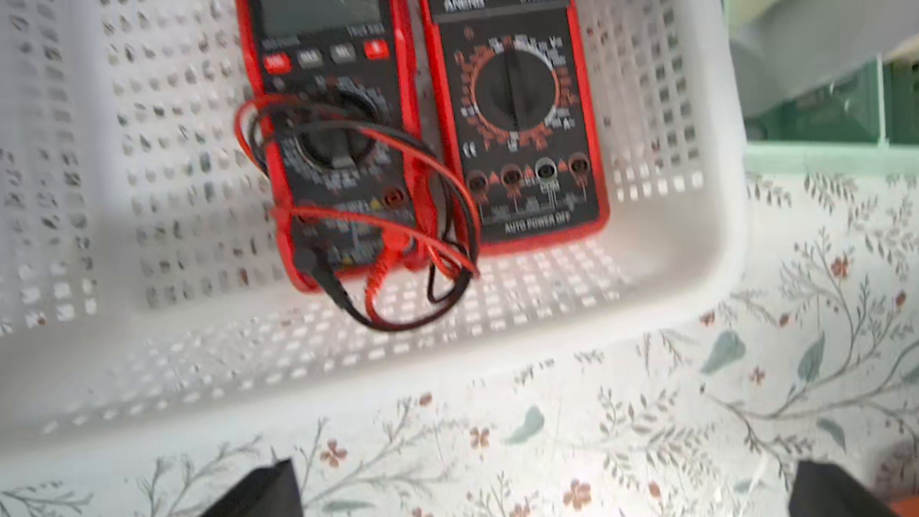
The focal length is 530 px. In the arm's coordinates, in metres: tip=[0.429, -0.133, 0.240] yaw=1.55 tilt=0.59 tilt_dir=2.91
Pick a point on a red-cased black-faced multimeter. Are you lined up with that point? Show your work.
Red-cased black-faced multimeter: at (321, 2)
Spot straight below the gripper: (497, 360)
Offset right in the image: about -0.083 m
Offset up in the image: about 0.154 m
Image right, in the arm's axes = (cos(yaw), sin(yaw)) = (cos(1.55), sin(1.55)) = (0.021, 1.000)
Image up, in the arm's axes = (-sin(yaw), cos(yaw)) = (-1.000, 0.021)
Move = offset right * image right + offset up * image up = -0.083 * (0.021, 1.000) + 0.154 * (-1.000, 0.021) = (-0.156, -0.080) m
Target = tip + move = (0.429, -0.133) + (-0.156, -0.080) = (0.273, -0.213) m
Length of the move = sqrt((-0.156)^2 + (-0.080)^2) = 0.175 m
Lined up (within 0.02 m)? 0.175 >= 0.02, so no
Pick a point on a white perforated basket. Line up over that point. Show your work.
White perforated basket: at (55, 309)
Spot straight below the gripper: (497, 360)
Offset right in the image: about -0.201 m
Offset up in the image: about 0.017 m
Image right, in the arm's axes = (cos(yaw), sin(yaw)) = (cos(1.55), sin(1.55)) = (0.021, 1.000)
Image up, in the arm's axes = (-sin(yaw), cos(yaw)) = (-1.000, 0.021)
Move = offset right * image right + offset up * image up = -0.201 * (0.021, 1.000) + 0.017 * (-1.000, 0.021) = (-0.021, -0.201) m
Target = tip + move = (0.429, -0.133) + (-0.021, -0.201) = (0.408, -0.334) m
Length of the move = sqrt((-0.021)^2 + (-0.201)^2) = 0.202 m
Lined up to begin with (within 0.02 m)? 0.202 >= 0.02, so no
